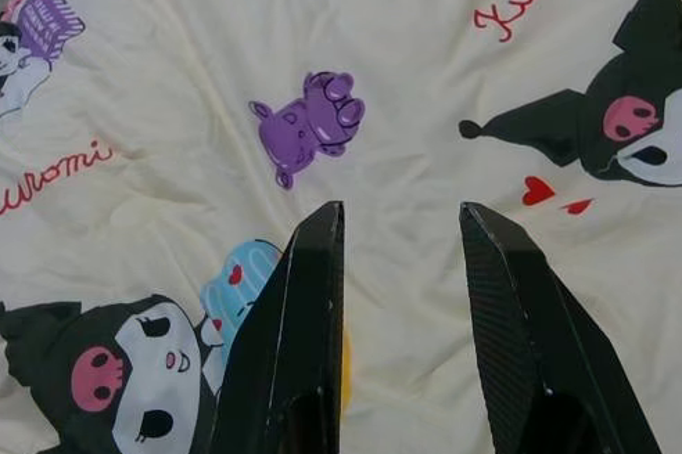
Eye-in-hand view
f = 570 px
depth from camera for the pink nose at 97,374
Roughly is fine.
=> About 0.39 meters.
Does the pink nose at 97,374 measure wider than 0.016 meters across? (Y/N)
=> Y.
